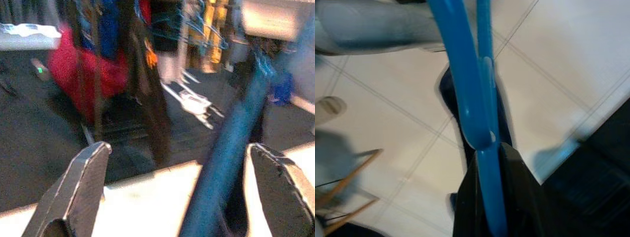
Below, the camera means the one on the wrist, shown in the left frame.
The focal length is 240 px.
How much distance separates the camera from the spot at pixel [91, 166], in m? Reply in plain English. From the lens, the spot at pixel [91, 166] is about 0.088 m away.
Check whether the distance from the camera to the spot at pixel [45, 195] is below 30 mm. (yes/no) no
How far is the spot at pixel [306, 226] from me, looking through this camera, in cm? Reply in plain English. Looking through the camera, the spot at pixel [306, 226] is about 6.9 cm away.
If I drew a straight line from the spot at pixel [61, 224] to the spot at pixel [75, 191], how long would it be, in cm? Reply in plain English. A straight line from the spot at pixel [61, 224] to the spot at pixel [75, 191] would be 1.0 cm long.
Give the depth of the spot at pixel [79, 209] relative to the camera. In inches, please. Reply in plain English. From where the picture was taken, the spot at pixel [79, 209] is about 3.0 in away.
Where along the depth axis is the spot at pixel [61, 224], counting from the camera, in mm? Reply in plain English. The distance from the camera to the spot at pixel [61, 224] is 67 mm.
